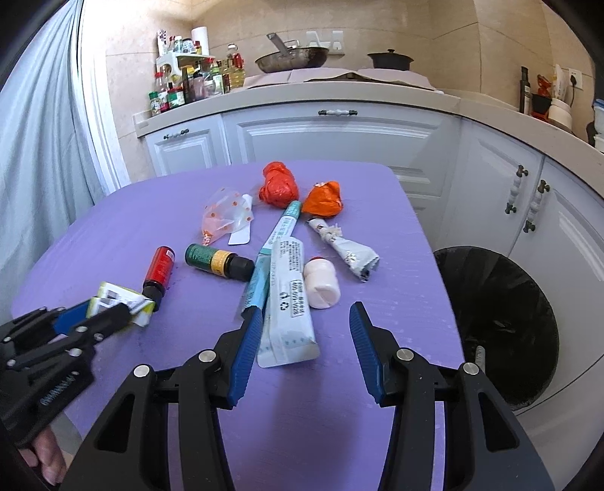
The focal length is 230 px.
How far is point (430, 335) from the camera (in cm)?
14.1
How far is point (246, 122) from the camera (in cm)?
66.9
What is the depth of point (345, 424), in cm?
10.4
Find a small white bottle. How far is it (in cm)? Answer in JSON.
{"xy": [321, 285], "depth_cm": 15.8}
